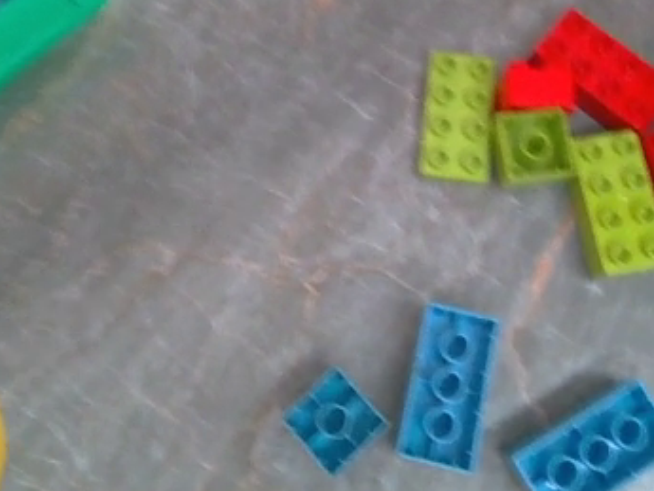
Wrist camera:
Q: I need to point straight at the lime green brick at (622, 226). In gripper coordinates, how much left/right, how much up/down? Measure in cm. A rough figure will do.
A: Right: 13 centimeters and down: 11 centimeters
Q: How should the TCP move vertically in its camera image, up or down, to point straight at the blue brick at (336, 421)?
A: Down
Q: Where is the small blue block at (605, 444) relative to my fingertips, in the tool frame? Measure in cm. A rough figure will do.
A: Right: 11 centimeters, down: 17 centimeters and forward: 15 centimeters
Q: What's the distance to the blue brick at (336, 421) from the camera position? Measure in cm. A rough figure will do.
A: 31 centimeters
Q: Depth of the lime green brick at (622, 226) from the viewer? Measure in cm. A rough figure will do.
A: 34 centimeters
